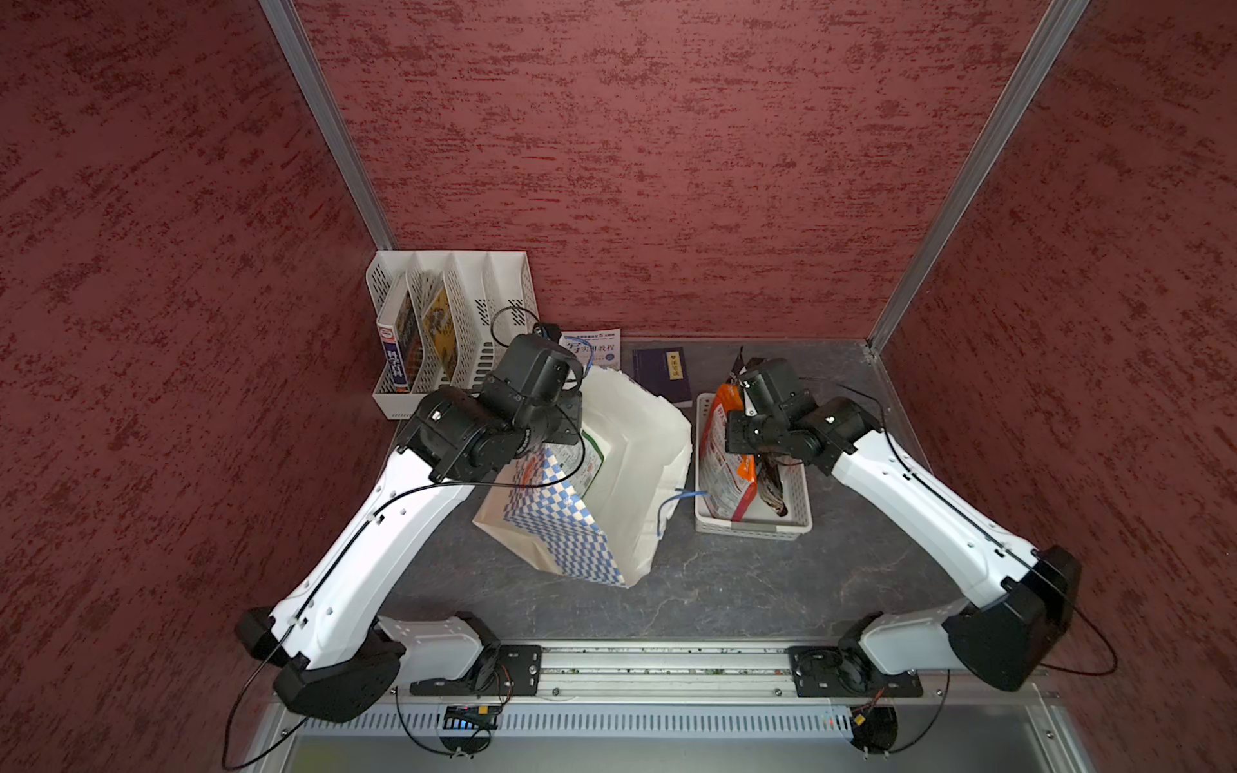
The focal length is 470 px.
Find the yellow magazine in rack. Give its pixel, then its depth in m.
(438, 318), 1.000 m
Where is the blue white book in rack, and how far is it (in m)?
(396, 363), 0.989 m
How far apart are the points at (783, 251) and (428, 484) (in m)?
0.932
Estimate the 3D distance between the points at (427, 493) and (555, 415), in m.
0.190
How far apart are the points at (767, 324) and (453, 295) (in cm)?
78.1
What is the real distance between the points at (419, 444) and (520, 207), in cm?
71.4
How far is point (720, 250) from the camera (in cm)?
105.9
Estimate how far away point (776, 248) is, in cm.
105.8
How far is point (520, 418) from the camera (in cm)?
45.3
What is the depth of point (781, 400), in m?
0.578
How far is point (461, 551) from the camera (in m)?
0.884
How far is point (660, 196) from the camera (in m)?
0.955
